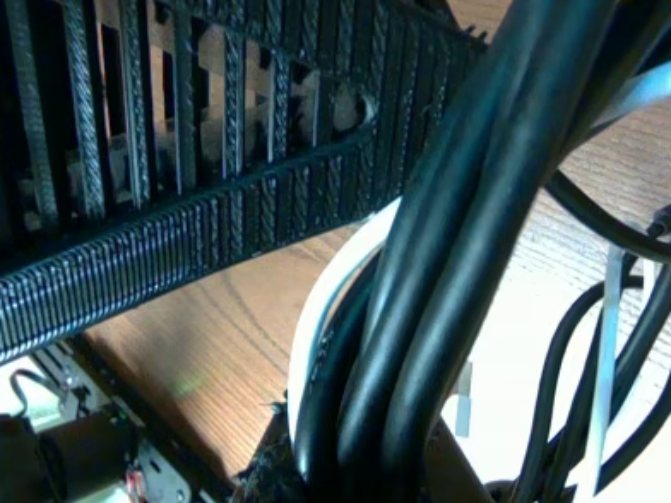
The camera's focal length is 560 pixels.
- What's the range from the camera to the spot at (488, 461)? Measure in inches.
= 11.7
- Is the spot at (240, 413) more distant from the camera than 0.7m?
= no
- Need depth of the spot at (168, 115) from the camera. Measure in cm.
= 6.1
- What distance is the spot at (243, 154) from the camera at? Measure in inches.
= 2.4
